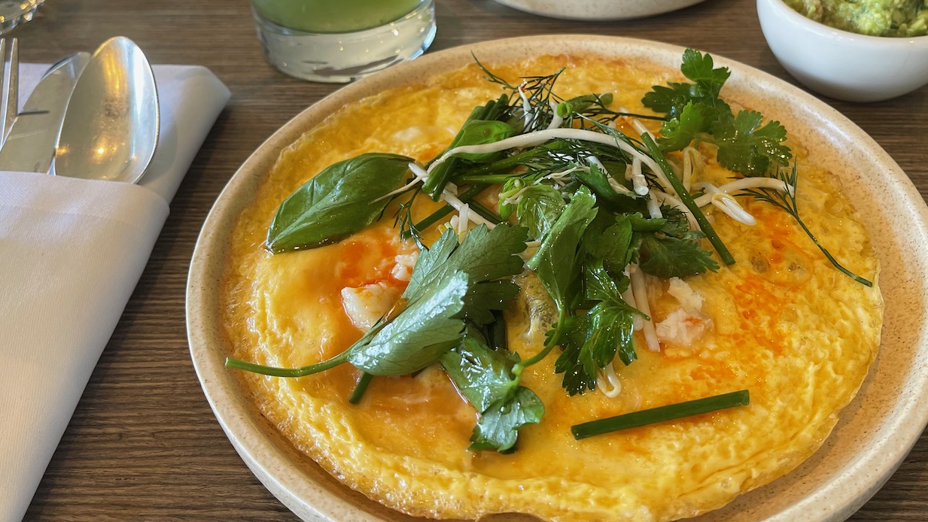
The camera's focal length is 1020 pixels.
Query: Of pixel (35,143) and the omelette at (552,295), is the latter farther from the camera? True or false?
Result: False
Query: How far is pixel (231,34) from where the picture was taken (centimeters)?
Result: 53.8
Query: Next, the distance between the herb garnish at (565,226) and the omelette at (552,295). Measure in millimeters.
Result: 23
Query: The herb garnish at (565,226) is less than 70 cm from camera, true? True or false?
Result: True
